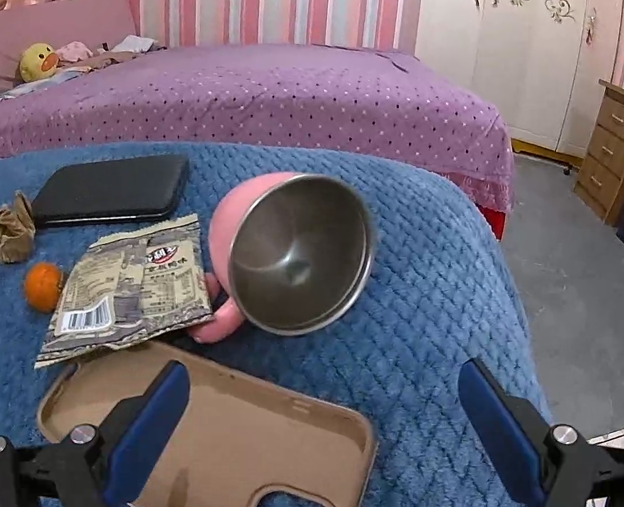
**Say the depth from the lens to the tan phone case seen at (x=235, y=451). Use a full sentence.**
The estimated depth of the tan phone case seen at (x=235, y=451) from the camera is 12 cm.

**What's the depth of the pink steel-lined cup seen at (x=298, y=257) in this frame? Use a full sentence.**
From where the picture was taken, the pink steel-lined cup seen at (x=298, y=257) is about 21 cm away.

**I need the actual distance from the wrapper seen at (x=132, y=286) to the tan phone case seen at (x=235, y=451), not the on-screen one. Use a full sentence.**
The real-world distance between the wrapper seen at (x=132, y=286) and the tan phone case seen at (x=235, y=451) is approximately 10 cm.

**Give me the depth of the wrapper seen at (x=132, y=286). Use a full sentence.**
From the viewpoint of this photo, the wrapper seen at (x=132, y=286) is 17 cm away.

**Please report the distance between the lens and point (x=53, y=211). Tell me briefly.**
Looking through the camera, point (x=53, y=211) is about 24 cm away.

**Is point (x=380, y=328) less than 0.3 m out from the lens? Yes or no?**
Yes

